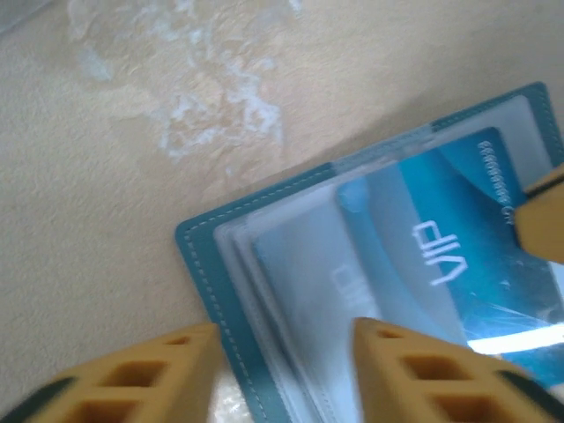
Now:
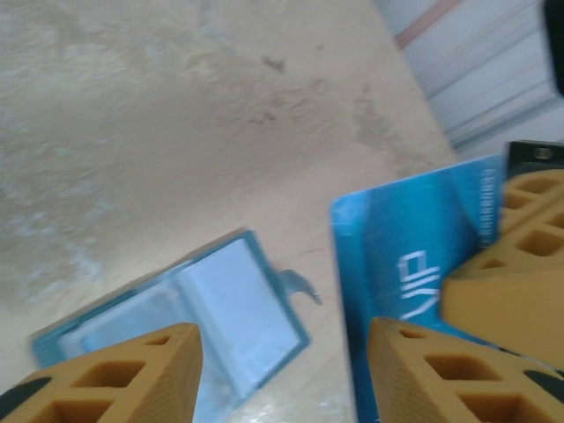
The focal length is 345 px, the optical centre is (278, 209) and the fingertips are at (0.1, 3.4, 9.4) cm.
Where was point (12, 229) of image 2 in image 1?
[142, 25]
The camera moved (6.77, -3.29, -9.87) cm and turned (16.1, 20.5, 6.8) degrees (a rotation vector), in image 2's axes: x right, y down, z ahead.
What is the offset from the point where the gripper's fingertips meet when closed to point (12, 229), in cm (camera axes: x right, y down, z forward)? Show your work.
In image 1: (142, 25)
Lens distortion: small
Corrected for the turn = (142, 25) rotated by (-16.1, -20.5, -6.8) degrees = (-26, 135)
Disparity in y = 135 - 229 = -94 px
Pixels from centre = 135 - 209 = -74 px
Depth = (focal length × move down - pixels from centre × move ahead) / disparity = (345 × (-3.29) - (-74) × (-9.87)) / (-94) = (-1135.05 - 730.38) / (-94) = -1865.43 / (-94) = 19.8 cm
Right of the camera ≈ -15.5 cm
Down from the camera ≈ 1.2 cm
From the fingertips = (right, down, depth) - fingertips = (-15.5, 1.2, 19.8) - (0.1, 3.4, 9.4) = (-15.6, -2.2, 10.4) cm
Between the fingers? no
